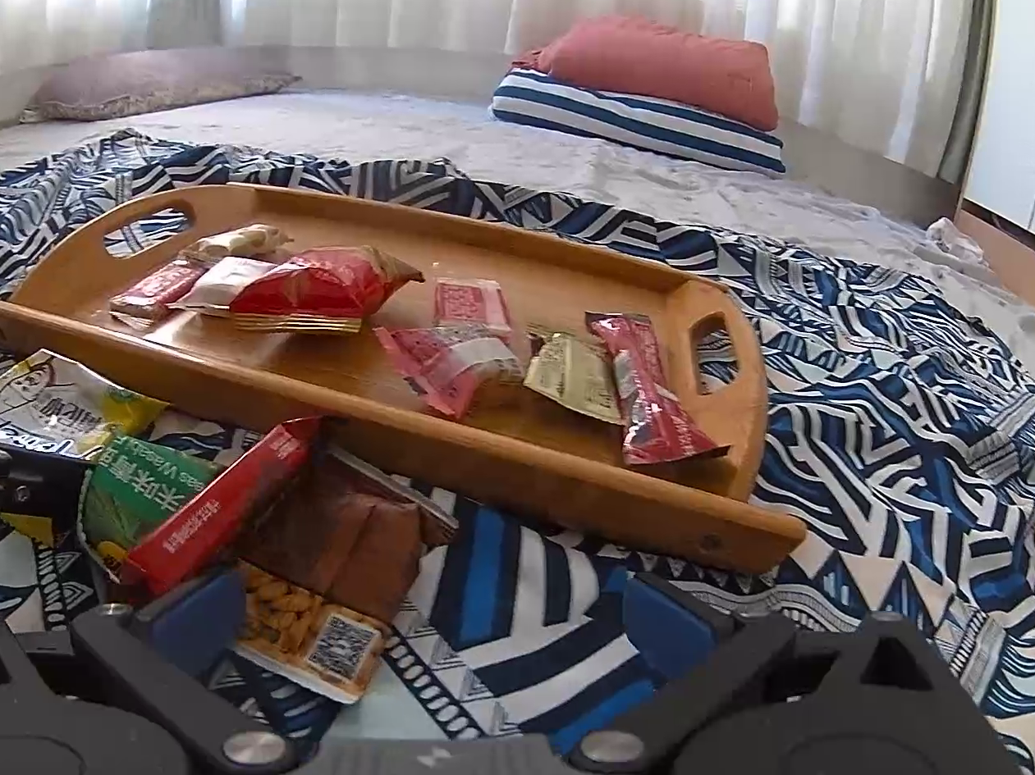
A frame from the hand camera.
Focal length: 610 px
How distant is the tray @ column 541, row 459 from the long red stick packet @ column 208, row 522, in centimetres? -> 10.2
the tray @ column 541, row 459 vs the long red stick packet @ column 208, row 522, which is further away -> tray
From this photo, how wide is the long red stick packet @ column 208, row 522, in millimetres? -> 14
